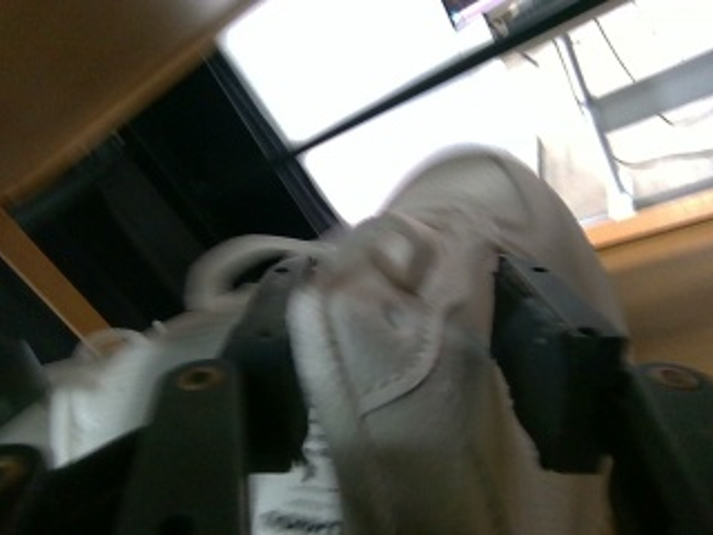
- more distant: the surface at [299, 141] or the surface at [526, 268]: The surface at [299, 141]
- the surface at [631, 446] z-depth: 0.064 meters
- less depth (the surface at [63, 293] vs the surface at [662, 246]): The surface at [662, 246]
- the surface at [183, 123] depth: 1.419 meters
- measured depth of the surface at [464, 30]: 1.448 meters
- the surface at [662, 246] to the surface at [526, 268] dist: 0.153 meters
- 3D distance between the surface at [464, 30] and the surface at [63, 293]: 1.421 meters
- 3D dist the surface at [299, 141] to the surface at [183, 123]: 0.344 meters
